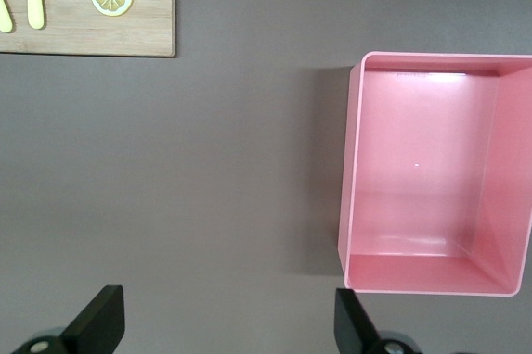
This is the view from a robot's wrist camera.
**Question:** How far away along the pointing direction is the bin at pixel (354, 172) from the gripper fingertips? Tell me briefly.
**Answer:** The gripper's remaining advance to be level with the bin at pixel (354, 172) is 30cm.

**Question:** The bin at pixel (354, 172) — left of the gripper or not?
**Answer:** No

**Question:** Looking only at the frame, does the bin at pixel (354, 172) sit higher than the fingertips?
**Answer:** Yes.

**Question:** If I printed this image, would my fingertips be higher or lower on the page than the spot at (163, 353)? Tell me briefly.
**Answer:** In the image, the fingertips appear higher than the spot at (163, 353).

